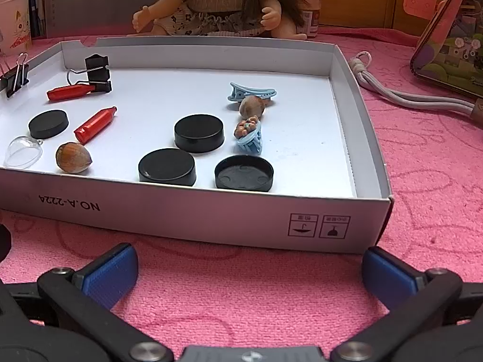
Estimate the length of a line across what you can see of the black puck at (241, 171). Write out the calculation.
Physical span ≈ 3.5 cm
Edges: (214, 170), (273, 174)
Span in the image = √((273 - 214)² + (174 - 170)²) = 59 px
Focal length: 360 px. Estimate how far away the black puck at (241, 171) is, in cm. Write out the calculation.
Depth = focal length × physical span / span in the image = 360 × 3.5 / 59 = 21.4 cm
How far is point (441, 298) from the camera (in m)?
0.073
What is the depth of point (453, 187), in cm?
20.8
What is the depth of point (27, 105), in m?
0.283
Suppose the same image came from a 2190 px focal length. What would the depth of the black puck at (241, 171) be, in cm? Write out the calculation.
Depth = focal length × physical span / span in the image = 2190 × 3.5 / 59 = 129.9 cm
